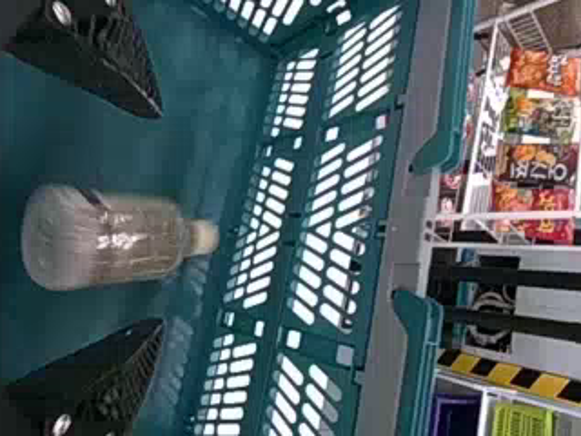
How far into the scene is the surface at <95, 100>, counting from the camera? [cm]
about 35.8 cm
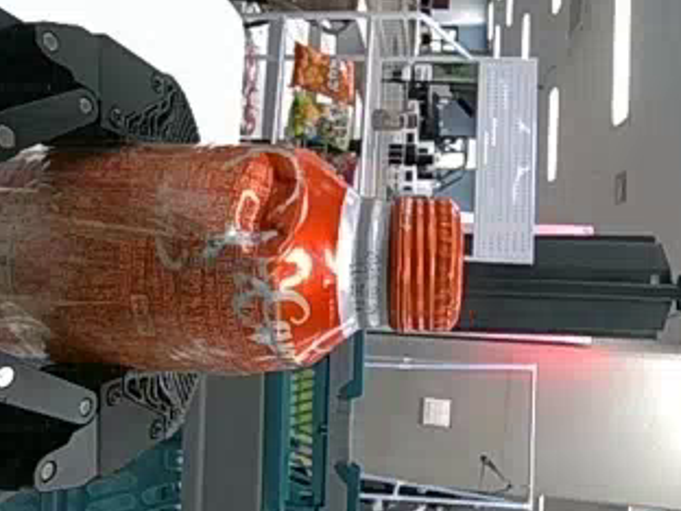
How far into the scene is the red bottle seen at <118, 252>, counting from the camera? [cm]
about 12.1 cm
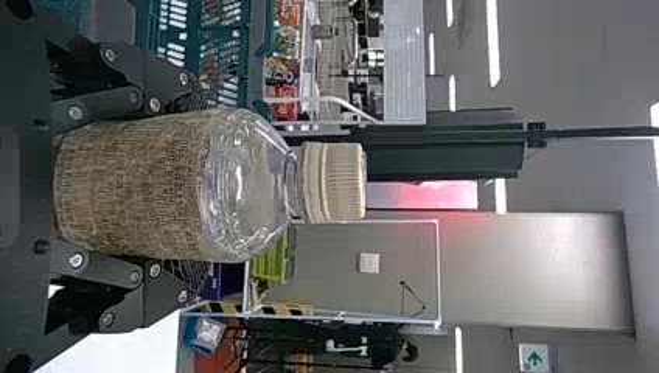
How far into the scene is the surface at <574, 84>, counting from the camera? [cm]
about 253.9 cm
